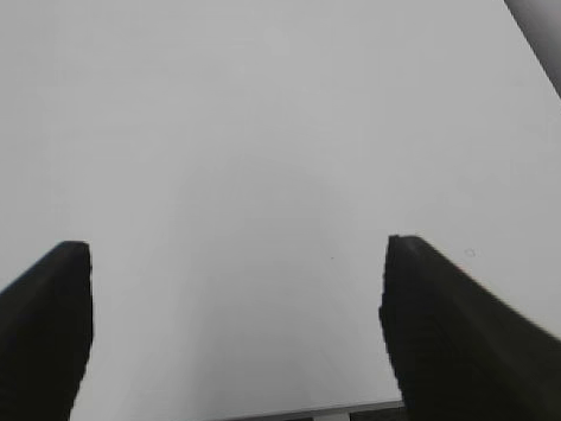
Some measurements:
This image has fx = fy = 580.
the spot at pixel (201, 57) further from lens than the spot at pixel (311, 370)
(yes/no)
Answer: Yes.
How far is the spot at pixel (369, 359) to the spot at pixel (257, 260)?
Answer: 0.090 m.
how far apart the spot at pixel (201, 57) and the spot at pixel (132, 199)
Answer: 0.146 m.
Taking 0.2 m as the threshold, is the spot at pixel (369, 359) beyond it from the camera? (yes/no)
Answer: Yes.
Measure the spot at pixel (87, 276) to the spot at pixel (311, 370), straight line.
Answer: 0.251 m.
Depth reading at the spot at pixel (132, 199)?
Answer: 0.394 m.
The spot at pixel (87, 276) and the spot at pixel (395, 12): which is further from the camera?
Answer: The spot at pixel (395, 12).
